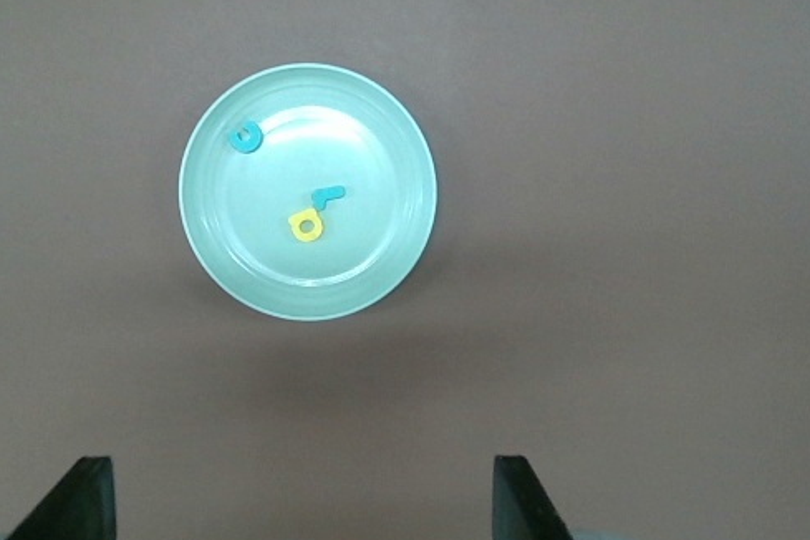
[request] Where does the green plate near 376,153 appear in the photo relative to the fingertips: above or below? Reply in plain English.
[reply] In the photo, the green plate near 376,153 is above the fingertips.
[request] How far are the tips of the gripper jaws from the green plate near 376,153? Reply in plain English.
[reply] I'd put it at 365 millimetres.
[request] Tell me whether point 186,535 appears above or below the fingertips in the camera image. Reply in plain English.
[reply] In the camera image, point 186,535 is below the fingertips.
